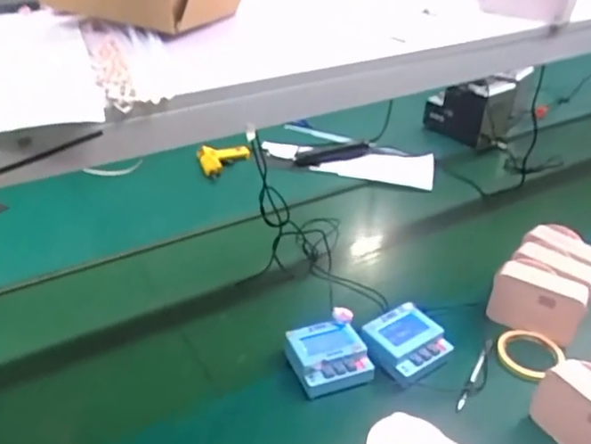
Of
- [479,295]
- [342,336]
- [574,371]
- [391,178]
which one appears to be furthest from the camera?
[391,178]

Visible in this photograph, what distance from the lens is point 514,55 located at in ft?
2.58

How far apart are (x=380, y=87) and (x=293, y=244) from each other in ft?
1.64

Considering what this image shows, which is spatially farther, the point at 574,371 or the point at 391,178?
the point at 391,178

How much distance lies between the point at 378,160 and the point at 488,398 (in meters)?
0.71

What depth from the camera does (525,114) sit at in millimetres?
1627

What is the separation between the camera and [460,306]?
92.5 cm

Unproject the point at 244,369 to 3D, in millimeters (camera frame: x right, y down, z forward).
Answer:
(-77, 219, 827)

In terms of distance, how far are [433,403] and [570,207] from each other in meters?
0.78

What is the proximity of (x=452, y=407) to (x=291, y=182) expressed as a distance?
25.91 inches

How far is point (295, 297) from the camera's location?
102.8 centimetres

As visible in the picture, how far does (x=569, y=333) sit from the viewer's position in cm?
88.8

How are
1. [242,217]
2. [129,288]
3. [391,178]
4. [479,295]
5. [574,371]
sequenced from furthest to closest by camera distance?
1. [391,178]
2. [242,217]
3. [129,288]
4. [479,295]
5. [574,371]

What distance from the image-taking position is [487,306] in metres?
0.92

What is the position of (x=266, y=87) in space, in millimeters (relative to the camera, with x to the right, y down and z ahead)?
(-30, -140, 582)

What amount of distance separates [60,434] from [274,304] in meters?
0.44

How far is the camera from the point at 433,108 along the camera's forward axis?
149.3cm

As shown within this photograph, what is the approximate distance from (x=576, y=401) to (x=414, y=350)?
0.678 feet

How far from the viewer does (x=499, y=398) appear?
0.80 m

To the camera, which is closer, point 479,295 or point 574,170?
point 479,295

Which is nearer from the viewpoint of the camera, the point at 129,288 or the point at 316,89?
the point at 316,89

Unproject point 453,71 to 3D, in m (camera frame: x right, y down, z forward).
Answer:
(0.194, -0.186, 0.705)

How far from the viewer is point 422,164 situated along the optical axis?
4.486 feet
